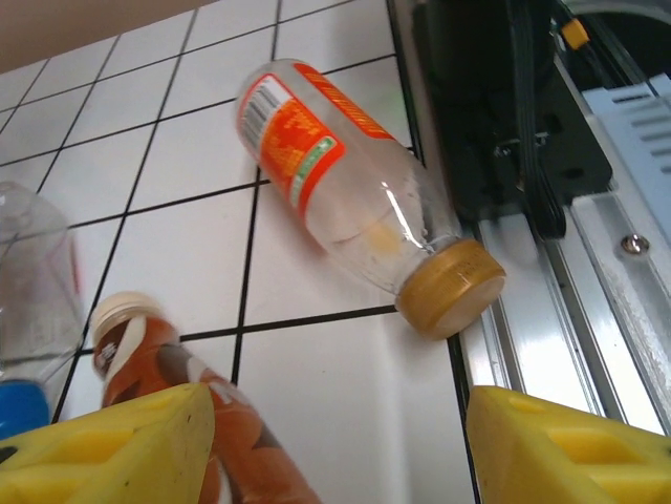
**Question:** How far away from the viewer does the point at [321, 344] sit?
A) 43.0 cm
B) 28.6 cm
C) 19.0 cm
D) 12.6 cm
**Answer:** C

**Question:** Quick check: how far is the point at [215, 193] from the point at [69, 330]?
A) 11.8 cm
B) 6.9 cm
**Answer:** A

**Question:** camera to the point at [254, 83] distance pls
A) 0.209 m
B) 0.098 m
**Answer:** A

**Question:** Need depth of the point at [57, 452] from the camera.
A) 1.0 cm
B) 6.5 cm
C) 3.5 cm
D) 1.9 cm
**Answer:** B

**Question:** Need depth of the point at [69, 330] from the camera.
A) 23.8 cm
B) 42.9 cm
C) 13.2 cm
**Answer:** A

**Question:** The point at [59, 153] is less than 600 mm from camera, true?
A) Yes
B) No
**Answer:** A

